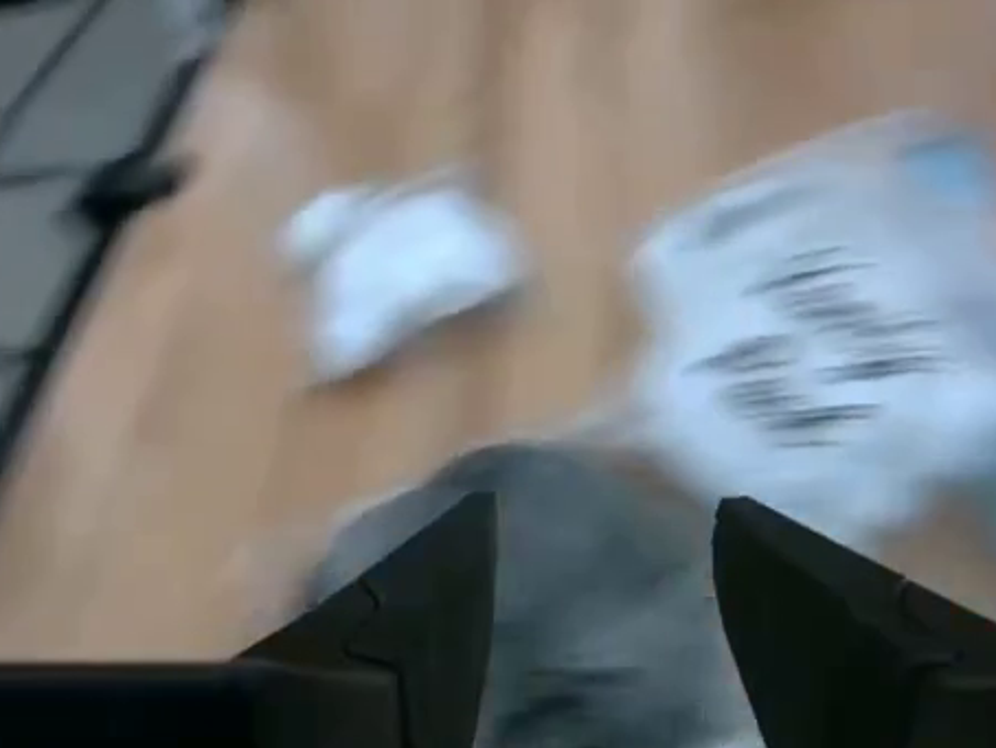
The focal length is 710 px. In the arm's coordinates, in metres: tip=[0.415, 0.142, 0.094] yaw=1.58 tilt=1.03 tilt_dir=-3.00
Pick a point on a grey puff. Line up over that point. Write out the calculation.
Grey puff: at (584, 558)
Going straight down, the gripper lands at: (651, 684)
Offset right in the picture ~ -0.015 m
Offset up in the picture ~ 0.032 m
Picture right, in the arm's axes = (cos(yaw), sin(yaw)) = (cos(1.58), sin(1.58)) = (-0.009, 1.000)
Picture up, in the arm's axes = (-sin(yaw), cos(yaw)) = (-1.000, -0.009)
Move = offset right * picture right + offset up * picture up = -0.015 * (-0.009, 1.000) + 0.032 * (-1.000, -0.009) = (-0.032, -0.015) m
New position = tip + move = (0.415, 0.142) + (-0.032, -0.015) = (0.383, 0.127) m
Length of the move = sqrt((-0.032)**2 + (-0.015)**2) = 0.035 m
Already lined up (within 0.02 m)? 0.035 >= 0.02, so no
